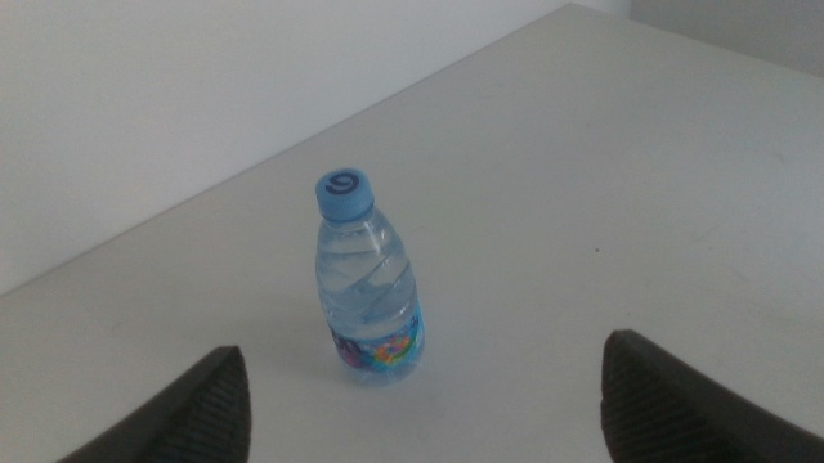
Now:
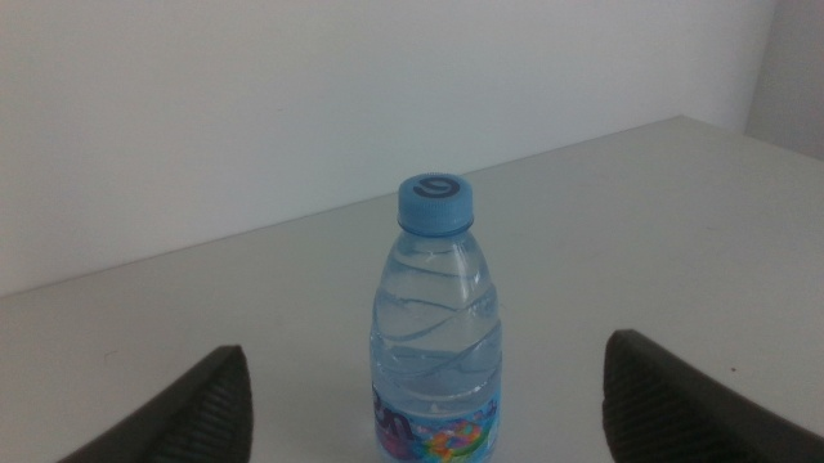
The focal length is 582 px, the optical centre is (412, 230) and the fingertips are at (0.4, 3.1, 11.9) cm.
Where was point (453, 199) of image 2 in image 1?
[356, 192]
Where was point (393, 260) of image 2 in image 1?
[322, 240]
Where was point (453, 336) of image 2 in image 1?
[377, 281]
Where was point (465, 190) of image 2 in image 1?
[363, 182]
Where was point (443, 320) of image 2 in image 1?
[366, 273]
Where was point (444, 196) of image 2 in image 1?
[349, 190]
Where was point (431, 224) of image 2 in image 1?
[344, 213]
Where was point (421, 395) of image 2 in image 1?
[362, 325]
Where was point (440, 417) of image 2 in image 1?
[378, 336]
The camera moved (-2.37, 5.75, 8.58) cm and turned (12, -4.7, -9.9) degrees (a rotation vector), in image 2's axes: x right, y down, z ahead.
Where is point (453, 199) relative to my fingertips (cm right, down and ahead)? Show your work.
In image 1: (356, 192)
Lens distortion: small
Without the rotation = (356, 192) rotated by (-12, 4.7, 9.9) degrees = (400, 309)
Shift in y = 309 - 199 = 110 px
Pixels from centre = 309 - 230 = 79 px
Depth = (focal length · move down - pixels from centre · move ahead) / shift = (582 · 5.75 - 79 · 8.58) / 110 = (3346.5 - 677.82) / 110 = 2668.68 / 110 = 24.3 cm
Right of the camera = (x - centre x) · depth / focal length = (453 - 412) · 24.3 / 582 = 1.7 cm
Down from the camera = (y - centre y) · depth / focal length = (199 - 230) · 24.3 / 582 = -1.3 cm
From the fingertips = (right, down, depth) - fingertips = (1.7, -1.3, 24.3) - (0.4, 3.1, 11.9) = (1.3, -4.4, 12.4) cm
Between the fingers? no
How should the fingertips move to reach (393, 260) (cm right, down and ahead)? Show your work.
In image 1: (322, 240)
Lens distortion: small
Without the rotation = (322, 240) rotated by (-12, 4.7, 9.9) degrees = (358, 351)
Shift in y = 351 - 260 = 91 px
Pixels from centre = 351 - 230 = 121 px
Depth = (focal length · move down - pixels from centre · move ahead) / shift = (582 · 5.75 - 121 · 8.58) / 91 = (3346.5 - 1038.18) / 91 = 2308.32 / 91 = 25.4 cm
Right of the camera = (x - centre x) · depth / focal length = (393 - 412) · 25.4 / 582 = -0.8 cm
Down from the camera = (y - centre y) · depth / focal length = (260 - 230) · 25.4 / 582 = 1.3 cm
From the fingertips = (right, down, depth) - fingertips = (-0.8, 1.3, 25.4) - (0.4, 3.1, 11.9) = (-1.2, -1.8, 13.5) cm
Between the fingers? no
